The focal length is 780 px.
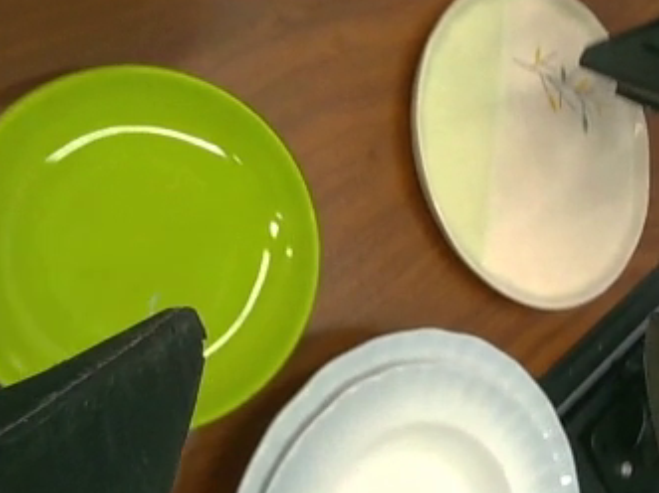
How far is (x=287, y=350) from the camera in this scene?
1.181ft

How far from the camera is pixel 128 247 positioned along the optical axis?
343 mm

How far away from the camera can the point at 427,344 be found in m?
0.38

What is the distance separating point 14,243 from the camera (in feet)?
1.04

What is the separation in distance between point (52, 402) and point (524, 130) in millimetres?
411

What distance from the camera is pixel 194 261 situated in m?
0.36

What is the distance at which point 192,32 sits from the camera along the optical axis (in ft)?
1.23

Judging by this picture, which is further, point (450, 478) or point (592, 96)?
point (592, 96)

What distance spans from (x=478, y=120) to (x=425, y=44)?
5.6 centimetres

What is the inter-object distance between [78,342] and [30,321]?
0.02 meters

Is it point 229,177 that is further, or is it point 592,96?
point 592,96

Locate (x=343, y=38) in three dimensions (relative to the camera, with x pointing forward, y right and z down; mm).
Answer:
(417, 8, -112)

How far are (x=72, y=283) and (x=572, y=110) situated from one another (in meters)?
0.33

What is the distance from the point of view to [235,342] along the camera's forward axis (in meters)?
0.36

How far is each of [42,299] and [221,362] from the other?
77 mm

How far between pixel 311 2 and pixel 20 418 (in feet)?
1.13

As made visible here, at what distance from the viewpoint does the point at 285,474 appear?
33.8 centimetres

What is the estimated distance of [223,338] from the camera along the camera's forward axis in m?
0.36

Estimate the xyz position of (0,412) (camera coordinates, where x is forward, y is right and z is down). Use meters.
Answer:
(0.102, -0.039, 0.020)

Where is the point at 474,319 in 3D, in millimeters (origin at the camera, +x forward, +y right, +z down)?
(450, 85, 42)

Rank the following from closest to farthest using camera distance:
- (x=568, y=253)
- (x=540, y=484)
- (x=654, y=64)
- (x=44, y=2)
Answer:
(x=44, y=2) → (x=654, y=64) → (x=540, y=484) → (x=568, y=253)

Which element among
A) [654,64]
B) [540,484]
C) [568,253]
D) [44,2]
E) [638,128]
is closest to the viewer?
[44,2]

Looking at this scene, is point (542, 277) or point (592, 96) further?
point (592, 96)
